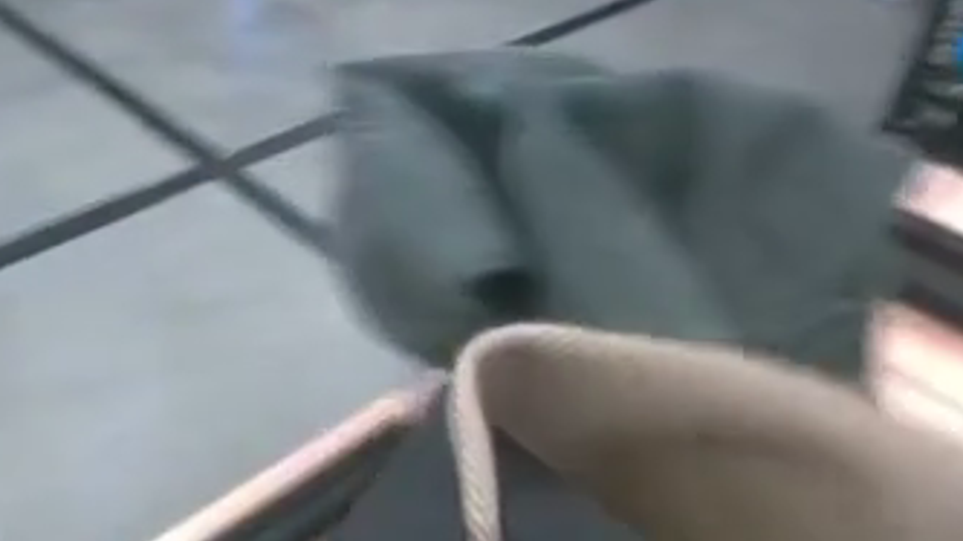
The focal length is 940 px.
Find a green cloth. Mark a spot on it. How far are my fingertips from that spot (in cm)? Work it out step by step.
Where the fingertips would meet: pixel (466, 477), depth ≈ 11.0 cm
Green cloth: pixel (582, 177), depth ≈ 29.1 cm
Ahead = object depth − fingertip depth = 29.1 − 11.0 = 18.1 cm
Right of the fingertips ≈ 5.3 cm
Down from the fingertips ≈ -6.1 cm
Distance = √(ahead² + right² + down²) = √(18.1² + 5.3² + (-6.1)²) = 19.8 cm
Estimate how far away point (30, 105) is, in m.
2.414
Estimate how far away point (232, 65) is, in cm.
263.6
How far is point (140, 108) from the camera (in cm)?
243.7
